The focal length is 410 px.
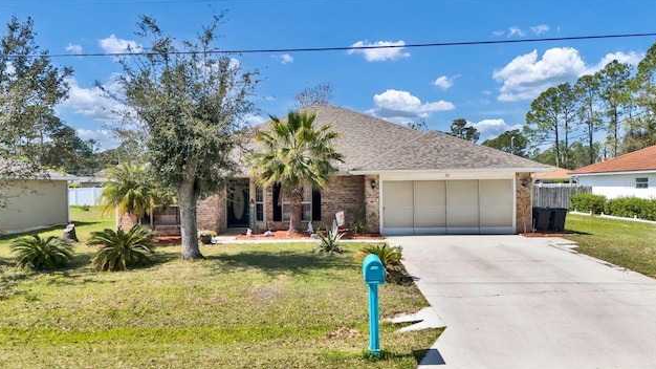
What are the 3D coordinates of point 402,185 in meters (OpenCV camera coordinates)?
(2.90, 0.02, 15.78)

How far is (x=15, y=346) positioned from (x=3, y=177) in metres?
6.61

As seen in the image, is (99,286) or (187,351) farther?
(99,286)

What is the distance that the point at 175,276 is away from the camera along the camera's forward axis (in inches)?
333

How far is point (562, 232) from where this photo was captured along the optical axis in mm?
15212

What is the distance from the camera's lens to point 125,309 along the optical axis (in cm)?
653

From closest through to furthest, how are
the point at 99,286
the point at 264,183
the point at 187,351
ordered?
1. the point at 187,351
2. the point at 99,286
3. the point at 264,183

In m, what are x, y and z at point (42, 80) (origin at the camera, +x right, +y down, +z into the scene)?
(-7.47, -2.73, 10.67)

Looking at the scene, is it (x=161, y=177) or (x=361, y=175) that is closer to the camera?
(x=161, y=177)

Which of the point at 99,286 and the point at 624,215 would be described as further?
the point at 624,215

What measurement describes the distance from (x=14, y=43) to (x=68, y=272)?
605 centimetres

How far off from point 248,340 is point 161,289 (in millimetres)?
2909

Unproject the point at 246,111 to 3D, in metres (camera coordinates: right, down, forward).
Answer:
(-1.94, -1.74, 9.76)

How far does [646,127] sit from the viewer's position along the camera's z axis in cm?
3847

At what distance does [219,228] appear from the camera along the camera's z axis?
16297 millimetres

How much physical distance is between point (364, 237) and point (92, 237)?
8.39m

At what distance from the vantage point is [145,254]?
977 cm

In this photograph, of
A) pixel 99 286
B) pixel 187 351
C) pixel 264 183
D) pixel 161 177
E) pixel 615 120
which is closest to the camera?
pixel 187 351

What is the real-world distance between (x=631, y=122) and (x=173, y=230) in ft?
145

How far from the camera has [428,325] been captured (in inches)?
225

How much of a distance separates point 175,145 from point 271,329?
534 cm

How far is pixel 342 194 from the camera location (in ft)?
53.4

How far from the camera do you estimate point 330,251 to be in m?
11.2
